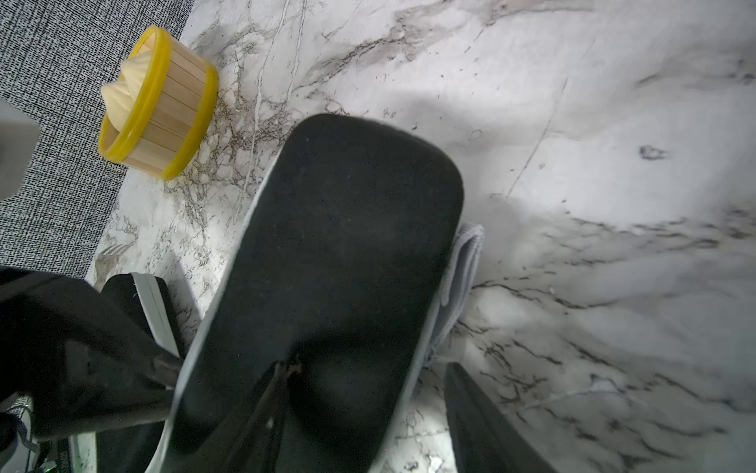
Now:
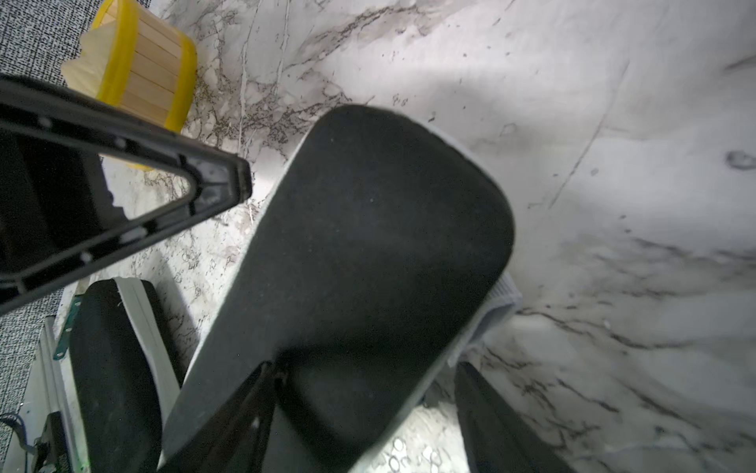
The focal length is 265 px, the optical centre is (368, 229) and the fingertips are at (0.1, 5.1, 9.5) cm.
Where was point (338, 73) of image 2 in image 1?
[339, 93]
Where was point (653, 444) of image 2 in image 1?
[588, 389]
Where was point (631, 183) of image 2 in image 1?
[570, 174]
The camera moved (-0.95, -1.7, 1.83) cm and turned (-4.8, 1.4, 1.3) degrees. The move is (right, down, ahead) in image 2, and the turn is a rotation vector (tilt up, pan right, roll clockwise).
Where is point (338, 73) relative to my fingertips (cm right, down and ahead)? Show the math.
Match in image 1: (339, 93)
Lens distortion: small, but non-square pixels can throw off triangulation
Estimated depth ≈ 16.7 cm
Right of the camera ≈ -1.9 cm
Down from the camera ≈ -9.1 cm
Offset = (right, down, depth) - fingertips = (-1.9, -9.1, 16.7) - (0.1, 5.1, 9.5) = (-2.0, -14.2, 7.2) cm
Would the fingertips close on that exact spot? no
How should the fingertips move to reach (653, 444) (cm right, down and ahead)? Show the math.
Match in image 1: (588, 389)
Lens distortion: small
Corrected for the turn = (588, 389) rotated by (4.8, -1.4, -1.3) degrees = (571, 353)
Shift in y = 353 - 444 = -91 px
Pixels from centre = 353 - 229 = 124 px
Depth = (focal length * move down - pixels from centre * move ahead) / shift = (265 * (-1.7) - 124 * 1.83) / (-91) = (-450.5 - 226.92) / (-91) = -677.42 / (-91) = 7.4 cm
Right of the camera ≈ 8.0 cm
Down from the camera ≈ 5.6 cm
Offset = (right, down, depth) - fingertips = (8.0, 5.6, 7.4) - (0.1, 5.1, 9.5) = (7.9, 0.5, -2.1) cm
Would the fingertips close on that exact spot? no
